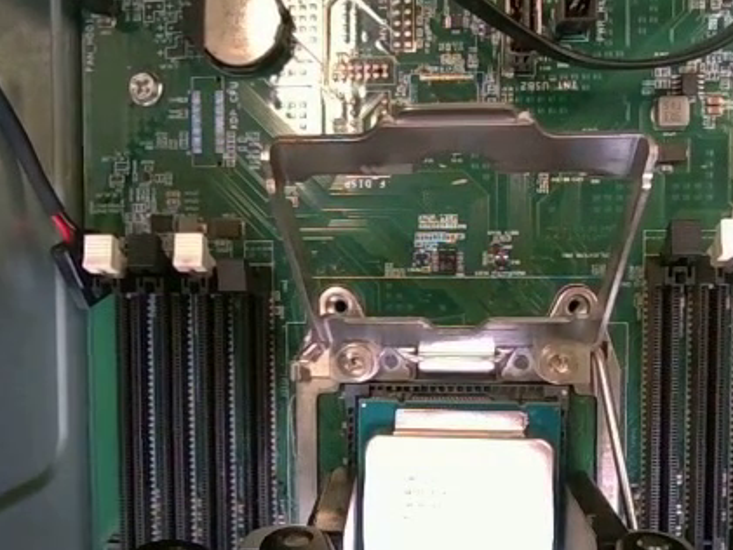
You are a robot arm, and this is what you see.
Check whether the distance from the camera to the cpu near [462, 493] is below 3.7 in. no
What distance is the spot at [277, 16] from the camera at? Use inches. The image puts the spot at [277, 16] at a depth of 6.3 in.
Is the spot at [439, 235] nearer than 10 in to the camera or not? yes
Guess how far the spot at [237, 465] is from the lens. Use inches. Along the camera's viewing axis, the spot at [237, 465] is 6.5 in out.
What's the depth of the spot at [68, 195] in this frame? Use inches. Along the camera's viewing axis, the spot at [68, 195] is 6.6 in out.
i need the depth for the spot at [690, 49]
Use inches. The z-distance from the camera to the spot at [690, 49] is 5.6 in.
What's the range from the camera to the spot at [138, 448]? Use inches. Measured from the camera, the spot at [138, 448] is 6.6 in away.
